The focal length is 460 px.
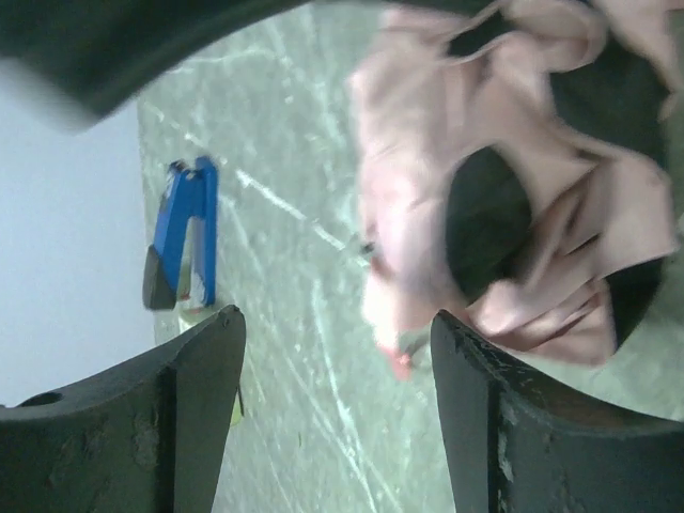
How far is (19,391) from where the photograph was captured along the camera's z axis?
646 millimetres

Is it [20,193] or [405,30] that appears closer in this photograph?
[405,30]

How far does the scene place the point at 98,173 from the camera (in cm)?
57.6

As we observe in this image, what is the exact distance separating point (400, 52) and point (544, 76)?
4.1 centimetres

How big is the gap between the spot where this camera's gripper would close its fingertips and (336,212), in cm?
13.1

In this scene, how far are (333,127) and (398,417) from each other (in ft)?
0.550

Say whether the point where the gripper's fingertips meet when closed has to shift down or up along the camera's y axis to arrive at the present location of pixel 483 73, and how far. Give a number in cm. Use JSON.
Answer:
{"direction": "up", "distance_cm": 6.4}

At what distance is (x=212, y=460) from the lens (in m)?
0.114

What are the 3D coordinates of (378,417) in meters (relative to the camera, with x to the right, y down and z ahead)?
(0.022, 0.097, 0.277)

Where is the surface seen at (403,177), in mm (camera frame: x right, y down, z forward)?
(18, -23, 135)

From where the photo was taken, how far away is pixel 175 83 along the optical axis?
44.7 centimetres

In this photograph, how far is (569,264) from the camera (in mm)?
131

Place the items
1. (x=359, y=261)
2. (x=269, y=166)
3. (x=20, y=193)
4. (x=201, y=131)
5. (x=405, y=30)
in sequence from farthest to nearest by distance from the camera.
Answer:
1. (x=20, y=193)
2. (x=201, y=131)
3. (x=269, y=166)
4. (x=359, y=261)
5. (x=405, y=30)

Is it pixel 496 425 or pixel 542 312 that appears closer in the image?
pixel 496 425

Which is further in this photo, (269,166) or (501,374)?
(269,166)

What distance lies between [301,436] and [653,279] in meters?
0.300

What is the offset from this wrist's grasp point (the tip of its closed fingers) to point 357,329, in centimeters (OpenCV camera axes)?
(1.1, 2.6, 12.8)

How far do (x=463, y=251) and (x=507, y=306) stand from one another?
0.036 m

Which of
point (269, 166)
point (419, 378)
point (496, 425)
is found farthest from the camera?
point (269, 166)

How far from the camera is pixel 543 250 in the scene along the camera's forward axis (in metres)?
0.130

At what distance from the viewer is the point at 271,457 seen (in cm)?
42.8

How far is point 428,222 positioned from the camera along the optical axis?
0.439 feet

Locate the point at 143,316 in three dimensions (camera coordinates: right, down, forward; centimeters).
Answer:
(-29.9, 9.1, 70.5)

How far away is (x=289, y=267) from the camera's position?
33.3 cm

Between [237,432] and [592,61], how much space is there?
0.481 meters

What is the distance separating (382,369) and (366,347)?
1.7 cm

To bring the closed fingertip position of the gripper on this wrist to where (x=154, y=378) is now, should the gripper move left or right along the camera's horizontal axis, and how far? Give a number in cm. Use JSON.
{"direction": "left", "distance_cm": 3.3}
